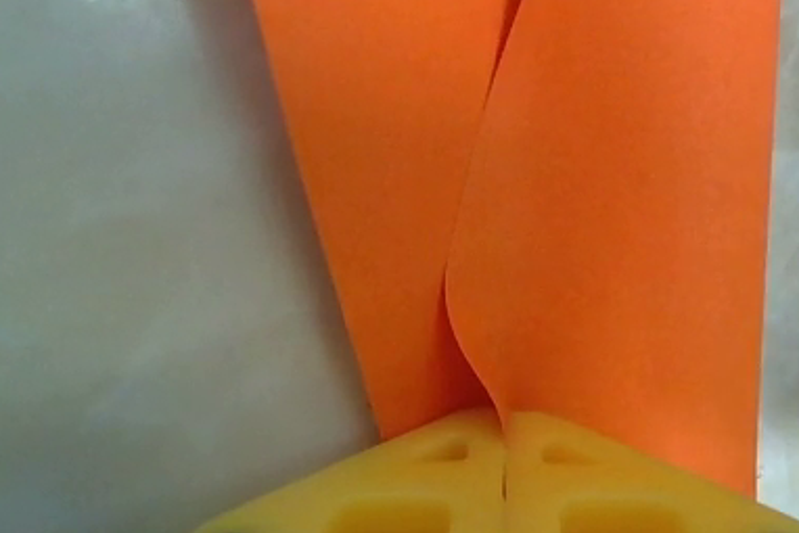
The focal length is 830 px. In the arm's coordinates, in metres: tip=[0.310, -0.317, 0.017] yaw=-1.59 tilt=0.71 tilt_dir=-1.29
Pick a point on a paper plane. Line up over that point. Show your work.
Paper plane: at (649, 103)
Going straight down, the gripper lands at: (492, 441)
Offset right in the picture ≈ 0.018 m
Offset up in the picture ≈ 0.038 m
Picture right, in the arm's axes = (cos(yaw), sin(yaw)) = (cos(-1.59), sin(-1.59)) = (-0.019, -1.000)
Picture up, in the arm's axes = (-sin(yaw), cos(yaw)) = (1.000, -0.019)
Move = offset right × picture right + offset up × picture up = 0.018 × (-0.019, -1.000) + 0.038 × (1.000, -0.019) = (0.038, -0.019) m
Target = tip + move = (0.310, -0.317) + (0.038, -0.019) = (0.348, -0.336) m
Distance to move = √(0.038² + (-0.019)²) = 0.042 m
Lined up before moving (within 0.02 m)? 0.042 ≥ 0.02, so no
